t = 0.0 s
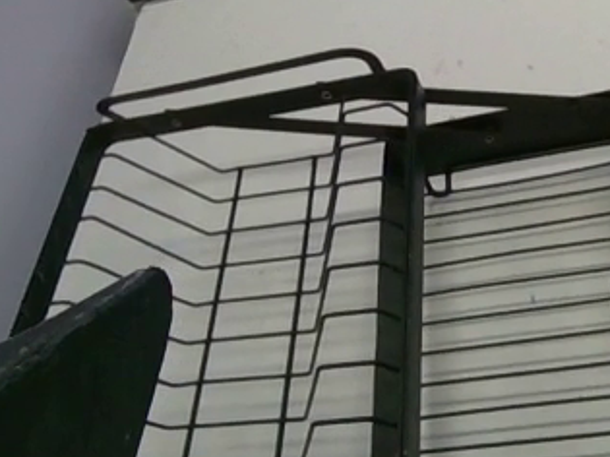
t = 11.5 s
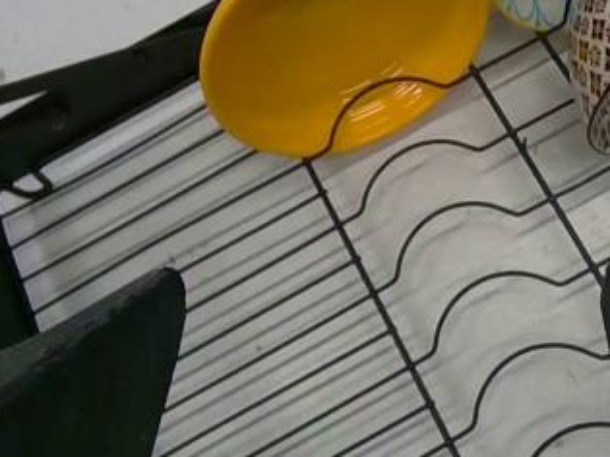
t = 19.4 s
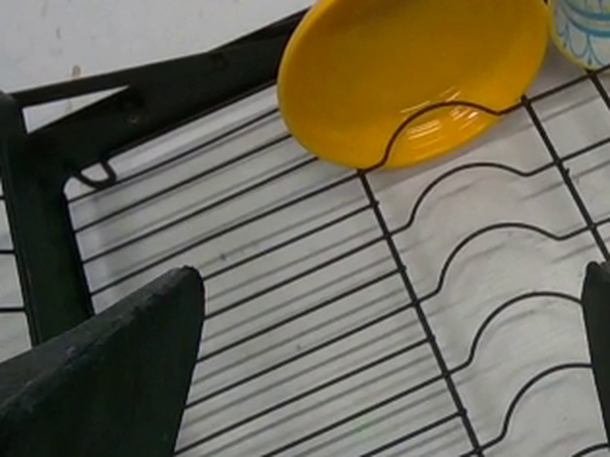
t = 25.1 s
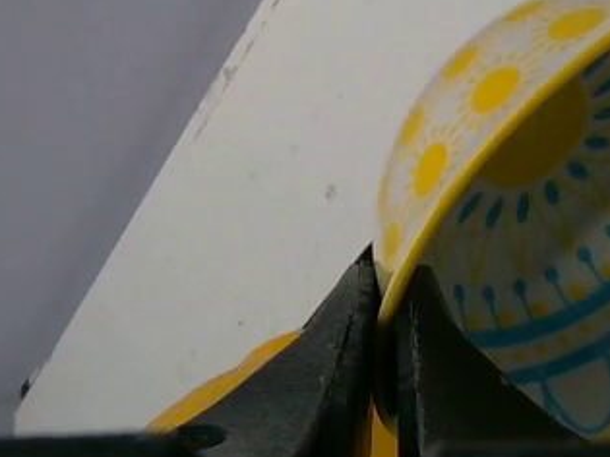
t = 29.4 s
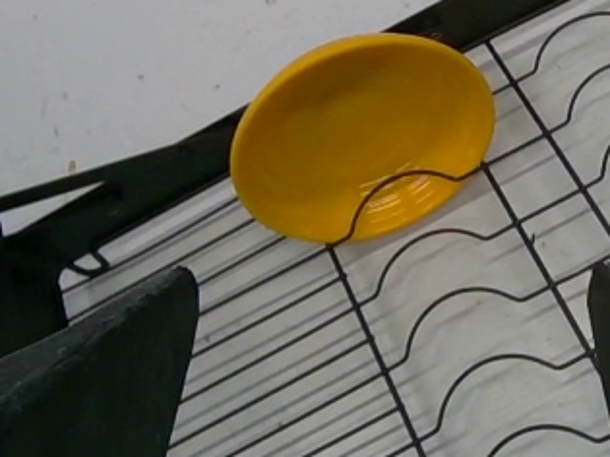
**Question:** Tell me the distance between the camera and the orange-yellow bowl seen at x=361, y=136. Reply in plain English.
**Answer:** From the lens, the orange-yellow bowl seen at x=361, y=136 is about 36.7 cm away.

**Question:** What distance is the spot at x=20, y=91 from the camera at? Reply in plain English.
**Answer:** The image puts the spot at x=20, y=91 at a depth of 53.7 cm.

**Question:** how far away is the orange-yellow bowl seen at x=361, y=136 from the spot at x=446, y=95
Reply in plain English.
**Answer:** A string stretched from the spot at x=446, y=95 to the orange-yellow bowl seen at x=361, y=136 would measure 4.7 cm.

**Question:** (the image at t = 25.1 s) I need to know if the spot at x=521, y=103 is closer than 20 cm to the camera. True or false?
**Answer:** True

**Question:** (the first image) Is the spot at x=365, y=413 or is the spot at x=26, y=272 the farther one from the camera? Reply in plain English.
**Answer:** Of the two, the spot at x=365, y=413 and the spot at x=26, y=272, the farther is the spot at x=26, y=272.

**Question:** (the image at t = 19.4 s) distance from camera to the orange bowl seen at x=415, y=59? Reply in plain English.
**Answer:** From where the picture was taken, the orange bowl seen at x=415, y=59 is about 34.6 cm away.

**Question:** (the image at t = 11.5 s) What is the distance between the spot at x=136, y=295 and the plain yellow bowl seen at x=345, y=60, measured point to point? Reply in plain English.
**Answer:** Measured point to point, the spot at x=136, y=295 and the plain yellow bowl seen at x=345, y=60 are 23.3 cm apart.

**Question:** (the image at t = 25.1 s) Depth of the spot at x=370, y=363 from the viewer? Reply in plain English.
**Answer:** From where the picture was taken, the spot at x=370, y=363 is about 11.6 cm away.

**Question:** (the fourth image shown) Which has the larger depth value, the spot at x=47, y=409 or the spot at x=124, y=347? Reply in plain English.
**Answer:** Of the two, the spot at x=47, y=409 and the spot at x=124, y=347, the farther is the spot at x=47, y=409.

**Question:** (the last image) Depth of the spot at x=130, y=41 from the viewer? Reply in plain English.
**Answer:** The distance between the camera and the spot at x=130, y=41 comes out to 51.7 cm.

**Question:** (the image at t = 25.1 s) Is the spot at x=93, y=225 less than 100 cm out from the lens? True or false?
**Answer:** True

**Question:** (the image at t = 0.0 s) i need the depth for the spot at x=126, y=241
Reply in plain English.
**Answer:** Along the camera's viewing axis, the spot at x=126, y=241 is 58.7 cm out.

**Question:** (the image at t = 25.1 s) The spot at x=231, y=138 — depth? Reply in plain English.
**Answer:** The spot at x=231, y=138 is at a depth of 46.5 cm.

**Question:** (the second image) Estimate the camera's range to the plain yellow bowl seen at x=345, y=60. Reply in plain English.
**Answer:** Measured from the camera, the plain yellow bowl seen at x=345, y=60 is 34.4 cm away.

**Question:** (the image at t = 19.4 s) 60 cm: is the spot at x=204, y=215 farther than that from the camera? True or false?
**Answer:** False

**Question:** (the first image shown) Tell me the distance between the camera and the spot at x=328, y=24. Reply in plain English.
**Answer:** The estimated depth of the spot at x=328, y=24 from the camera is 62.7 cm.

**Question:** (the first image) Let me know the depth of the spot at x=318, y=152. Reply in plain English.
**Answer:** Seen from the camera, the spot at x=318, y=152 lies at a depth of 55.7 cm.

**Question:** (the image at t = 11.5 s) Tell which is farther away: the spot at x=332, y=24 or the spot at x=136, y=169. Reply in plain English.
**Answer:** Of the spot at x=332, y=24 and the spot at x=136, y=169, the one farther from the camera is the spot at x=136, y=169.

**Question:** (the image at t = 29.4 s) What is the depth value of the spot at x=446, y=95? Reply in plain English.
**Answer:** The camera depth at the spot at x=446, y=95 is 34.6 cm.

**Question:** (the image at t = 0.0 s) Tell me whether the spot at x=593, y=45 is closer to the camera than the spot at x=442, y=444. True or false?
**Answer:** False

